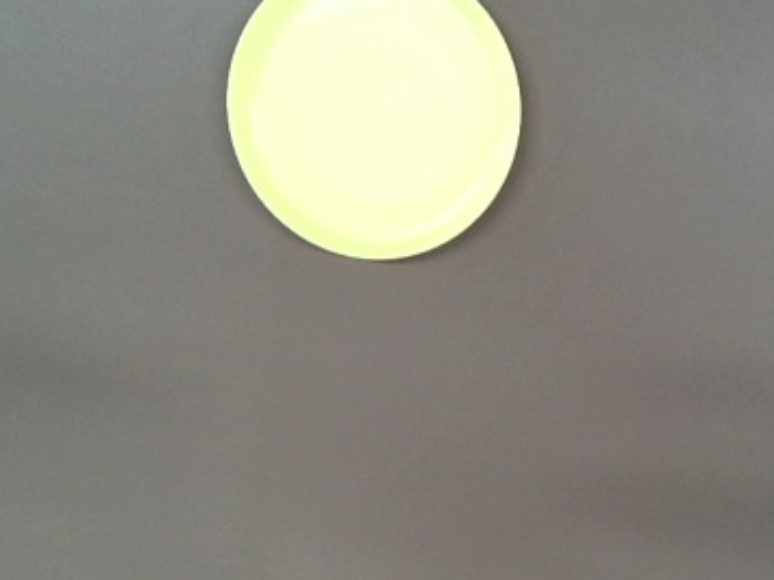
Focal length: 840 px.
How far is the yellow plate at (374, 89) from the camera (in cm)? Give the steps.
True size: about 18.7 cm
Opposite edges: (227, 105), (520, 105)
Size in the image = 520 - 227 = 293 px
Depth = focal length * true size / size in the image = 840 * 18.7 / 293 = 53.6 cm
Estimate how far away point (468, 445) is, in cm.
61.3
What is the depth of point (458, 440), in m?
0.61
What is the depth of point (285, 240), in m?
0.57
